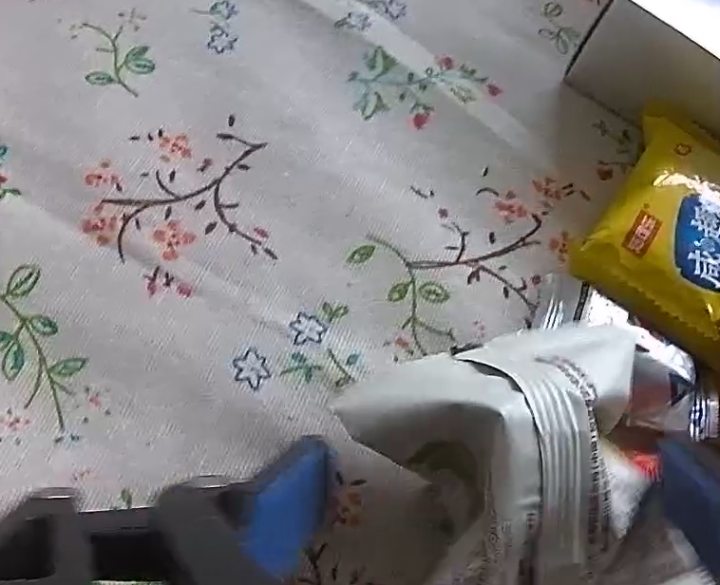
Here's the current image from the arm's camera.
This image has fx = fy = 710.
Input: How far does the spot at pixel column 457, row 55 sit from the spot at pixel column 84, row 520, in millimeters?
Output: 193 millimeters
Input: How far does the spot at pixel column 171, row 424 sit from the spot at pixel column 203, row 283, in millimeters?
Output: 37 millimeters
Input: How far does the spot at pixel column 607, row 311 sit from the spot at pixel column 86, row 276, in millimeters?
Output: 135 millimeters
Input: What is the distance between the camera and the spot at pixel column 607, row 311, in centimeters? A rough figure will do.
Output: 18 centimeters
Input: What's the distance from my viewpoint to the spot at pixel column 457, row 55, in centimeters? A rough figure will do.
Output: 23 centimeters
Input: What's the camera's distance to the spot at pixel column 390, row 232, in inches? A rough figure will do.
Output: 8 inches
